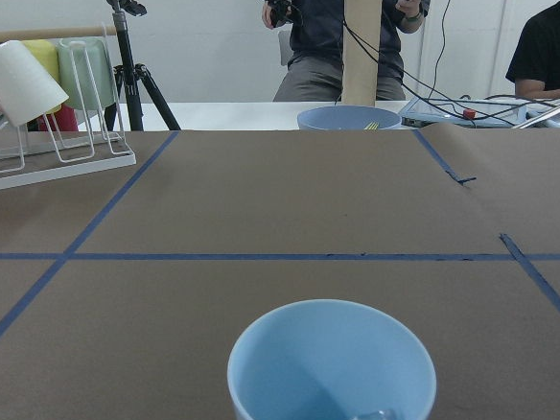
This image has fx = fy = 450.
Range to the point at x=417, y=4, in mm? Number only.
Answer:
1410
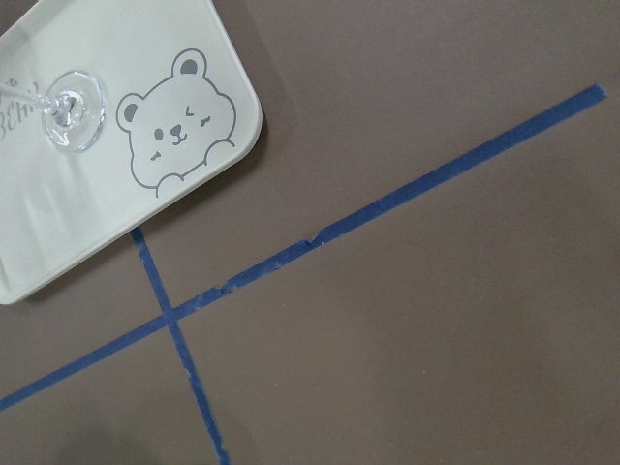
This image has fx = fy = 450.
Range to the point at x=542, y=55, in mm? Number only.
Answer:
261
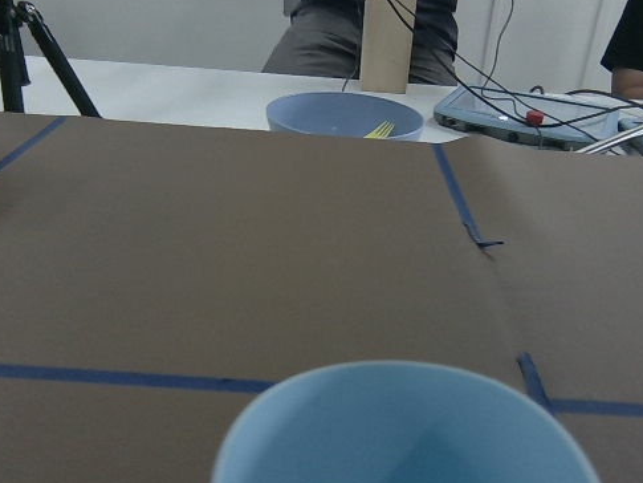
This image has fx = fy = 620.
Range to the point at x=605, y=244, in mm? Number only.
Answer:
478
